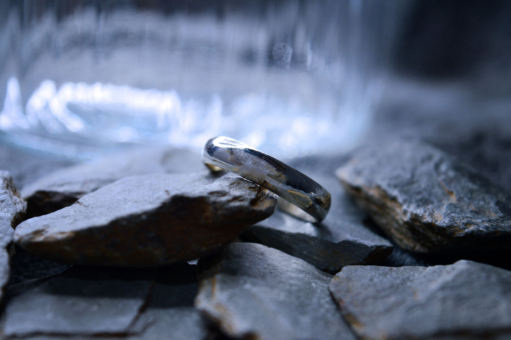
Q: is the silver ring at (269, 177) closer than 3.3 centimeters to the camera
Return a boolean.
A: false
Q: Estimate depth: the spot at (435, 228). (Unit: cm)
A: 7.1 centimeters
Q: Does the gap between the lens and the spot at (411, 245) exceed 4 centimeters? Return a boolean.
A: true
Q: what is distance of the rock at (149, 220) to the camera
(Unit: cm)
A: 5.8 centimeters
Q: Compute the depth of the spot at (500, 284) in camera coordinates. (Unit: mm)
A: 55 millimeters
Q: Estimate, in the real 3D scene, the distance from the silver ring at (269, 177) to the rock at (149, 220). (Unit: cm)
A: 1.9 centimeters
